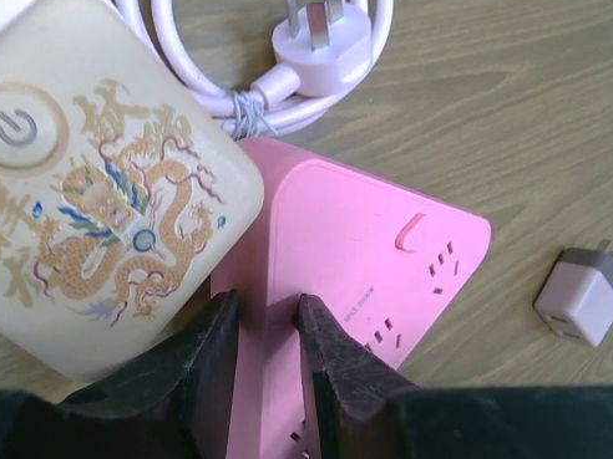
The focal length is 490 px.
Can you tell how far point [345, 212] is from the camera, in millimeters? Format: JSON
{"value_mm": 153}
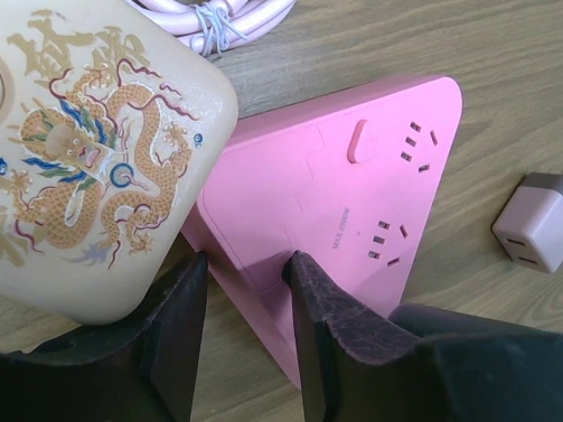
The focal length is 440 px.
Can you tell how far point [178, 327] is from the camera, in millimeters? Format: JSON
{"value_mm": 106}
